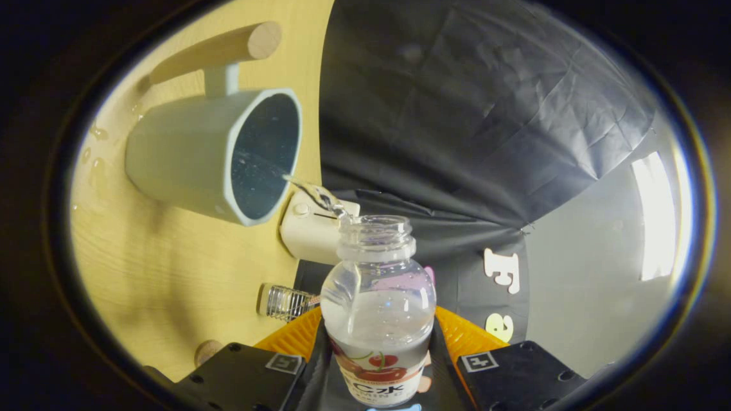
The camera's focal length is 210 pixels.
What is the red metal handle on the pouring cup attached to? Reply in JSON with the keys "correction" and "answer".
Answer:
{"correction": "The handle is not red metal; it looks like light brown wood.", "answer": "It is attached to the side of a pale grey-green cup."}
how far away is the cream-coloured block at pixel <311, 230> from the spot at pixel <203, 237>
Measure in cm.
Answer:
My estimate is 24.1 centimeters.
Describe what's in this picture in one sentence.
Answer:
A gripper holds an open clear bottle with cherries on its label while clear liquid runs between it and a tilted pale cup, with a light wooden surface and black sheeting around them.
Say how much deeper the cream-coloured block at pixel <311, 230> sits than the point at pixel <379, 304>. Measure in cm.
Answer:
32.8 centimeters behind.
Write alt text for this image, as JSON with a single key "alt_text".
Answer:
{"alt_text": "Wide-angle view of a pale cup with a wooden handle and a stream of clear liquid at the mouth of a clear bottle held by a gripper."}
